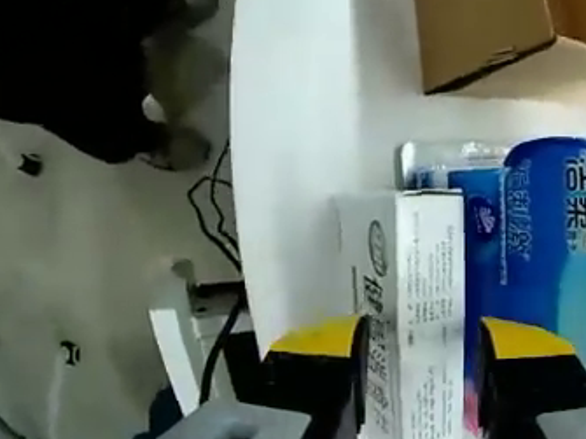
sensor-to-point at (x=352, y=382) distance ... 8.4 centimeters
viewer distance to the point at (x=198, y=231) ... 87.8 centimeters
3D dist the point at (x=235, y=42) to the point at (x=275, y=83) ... 2.8 centimeters
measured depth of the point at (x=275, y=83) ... 16.5 centimeters
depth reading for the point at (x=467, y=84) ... 14.8 centimeters
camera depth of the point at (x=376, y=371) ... 13.4 centimeters
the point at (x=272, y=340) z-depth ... 17.5 centimeters
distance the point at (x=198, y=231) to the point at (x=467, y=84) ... 79.9 centimeters
